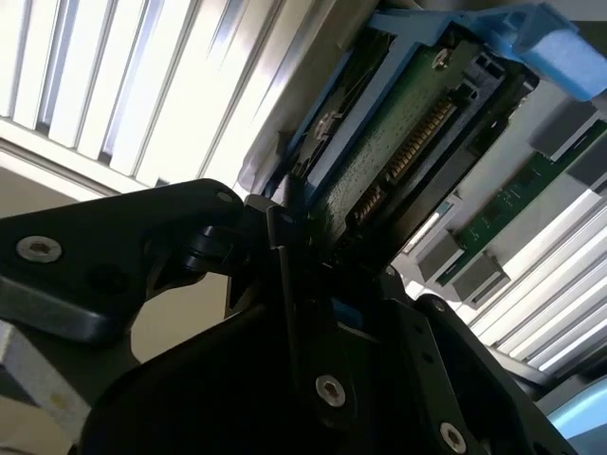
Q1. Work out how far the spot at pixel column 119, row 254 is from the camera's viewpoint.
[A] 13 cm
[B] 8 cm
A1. B

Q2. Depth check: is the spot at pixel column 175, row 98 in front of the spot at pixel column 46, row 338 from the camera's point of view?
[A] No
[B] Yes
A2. A

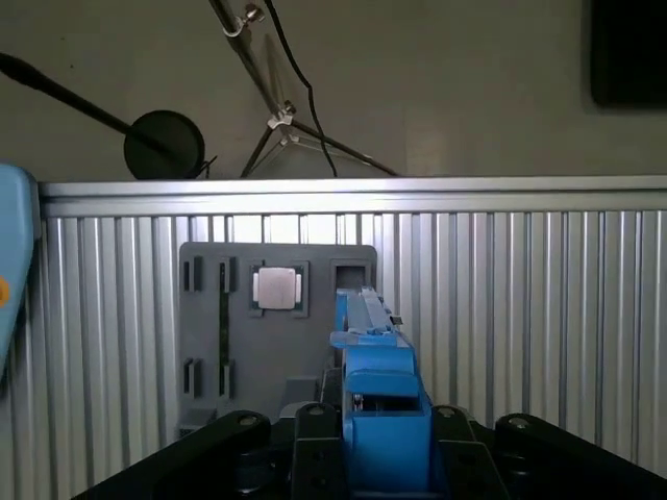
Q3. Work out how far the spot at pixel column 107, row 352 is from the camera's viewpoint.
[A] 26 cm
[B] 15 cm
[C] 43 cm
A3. C

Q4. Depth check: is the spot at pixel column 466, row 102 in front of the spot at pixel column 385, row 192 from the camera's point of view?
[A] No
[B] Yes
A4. A

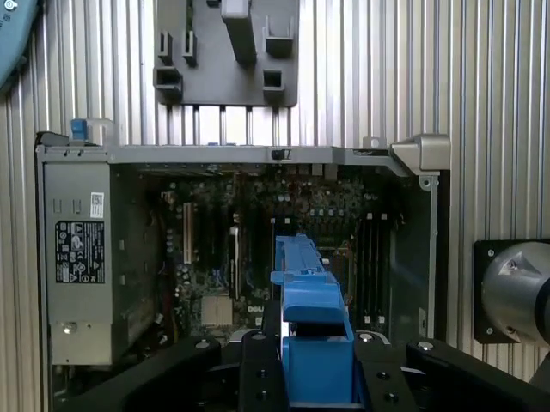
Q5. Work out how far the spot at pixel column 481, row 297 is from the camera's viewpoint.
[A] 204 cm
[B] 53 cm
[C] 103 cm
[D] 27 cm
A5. B

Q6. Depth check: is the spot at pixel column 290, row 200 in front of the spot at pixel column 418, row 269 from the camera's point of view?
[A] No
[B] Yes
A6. A

